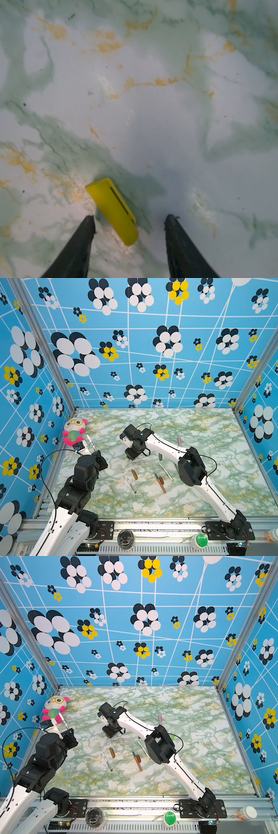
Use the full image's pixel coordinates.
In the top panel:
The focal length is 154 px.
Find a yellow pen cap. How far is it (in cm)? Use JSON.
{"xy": [114, 210], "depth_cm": 9.1}
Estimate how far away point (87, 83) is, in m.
0.095
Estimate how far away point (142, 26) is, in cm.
8.8
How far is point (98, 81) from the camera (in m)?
0.094
